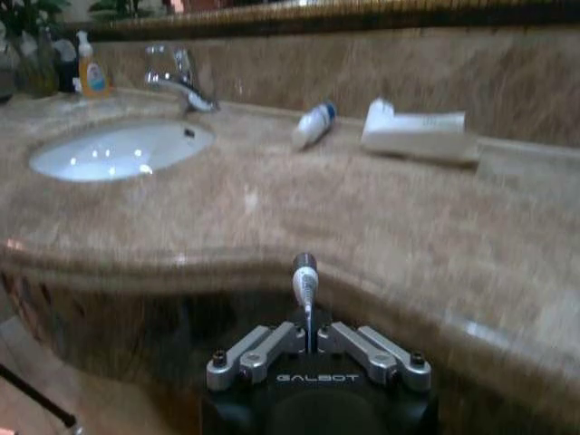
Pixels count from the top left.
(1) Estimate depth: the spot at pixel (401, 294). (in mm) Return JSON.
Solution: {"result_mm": 244}
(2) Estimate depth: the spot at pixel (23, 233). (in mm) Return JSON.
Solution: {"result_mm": 350}
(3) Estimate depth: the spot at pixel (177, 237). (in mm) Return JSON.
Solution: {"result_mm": 326}
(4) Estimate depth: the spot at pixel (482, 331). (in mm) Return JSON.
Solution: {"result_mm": 210}
